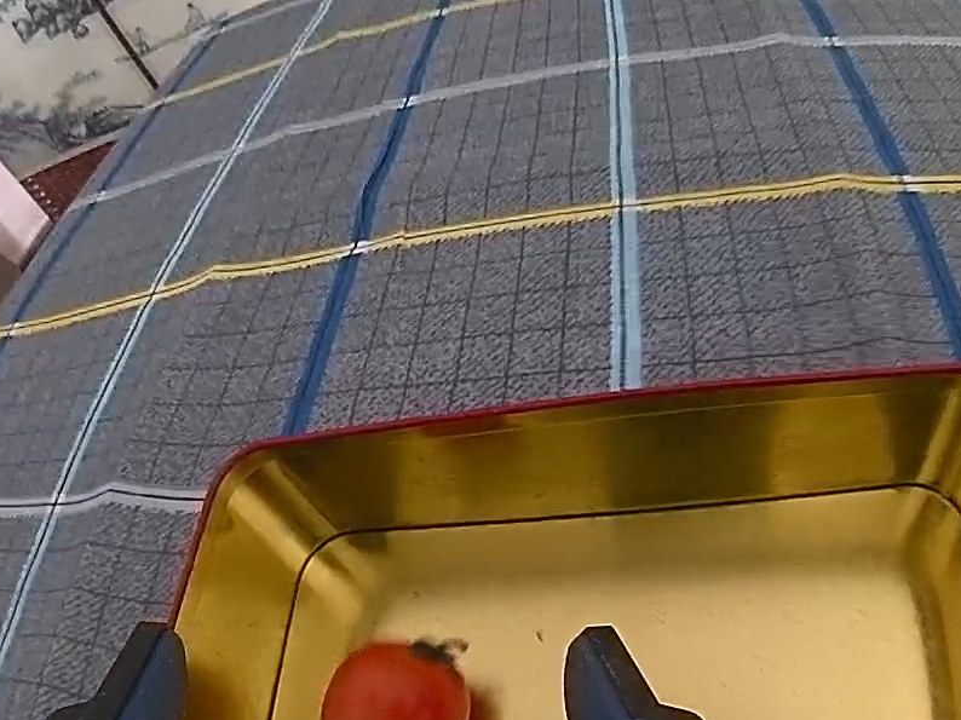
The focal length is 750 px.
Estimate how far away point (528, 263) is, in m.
0.24
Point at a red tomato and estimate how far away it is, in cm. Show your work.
Position in the image: (398, 701)
Endpoints: (321, 715), (470, 715)
Size in pixels = 470 - 321 = 149 px
Real size: about 3.2 cm
Distance = focal length * real size / size in pixels = 750 * 3.2 / 149 = 16.1 cm
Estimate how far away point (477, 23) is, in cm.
36.0
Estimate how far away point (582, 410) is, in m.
0.14
